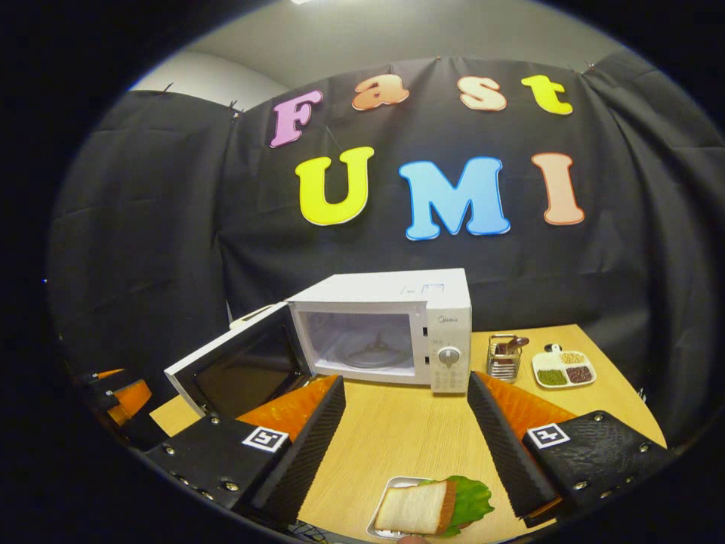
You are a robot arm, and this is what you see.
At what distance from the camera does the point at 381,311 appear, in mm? 484 millimeters
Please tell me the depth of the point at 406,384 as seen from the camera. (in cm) 51.4 centimeters
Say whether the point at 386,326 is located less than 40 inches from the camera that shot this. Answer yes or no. yes
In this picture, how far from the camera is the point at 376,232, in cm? 82.6 centimeters
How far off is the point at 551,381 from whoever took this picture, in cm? 36.5 centimeters
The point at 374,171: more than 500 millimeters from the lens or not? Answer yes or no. yes
